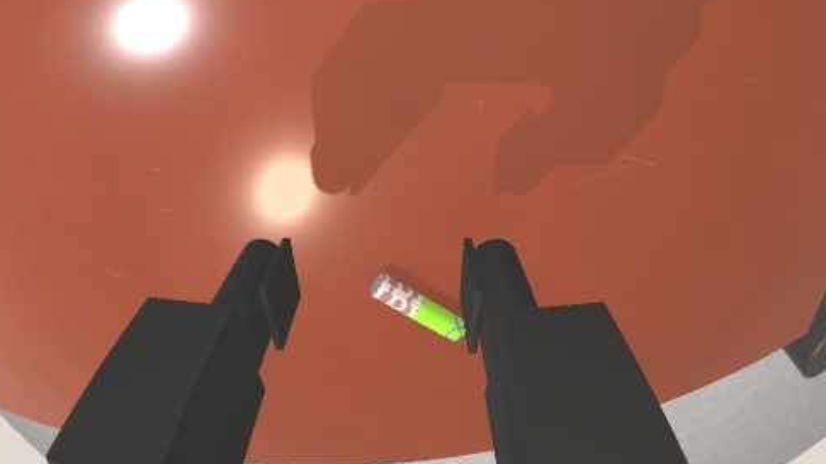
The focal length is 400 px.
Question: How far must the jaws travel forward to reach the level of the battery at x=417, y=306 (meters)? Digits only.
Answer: 0.027

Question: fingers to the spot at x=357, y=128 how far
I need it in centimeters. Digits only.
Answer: 4.9

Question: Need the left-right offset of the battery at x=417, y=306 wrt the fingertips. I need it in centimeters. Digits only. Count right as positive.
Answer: 1.2

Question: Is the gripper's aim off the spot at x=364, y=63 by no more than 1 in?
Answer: No.

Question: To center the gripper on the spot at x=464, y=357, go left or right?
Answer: right

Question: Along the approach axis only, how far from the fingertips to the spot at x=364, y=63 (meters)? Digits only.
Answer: 0.036

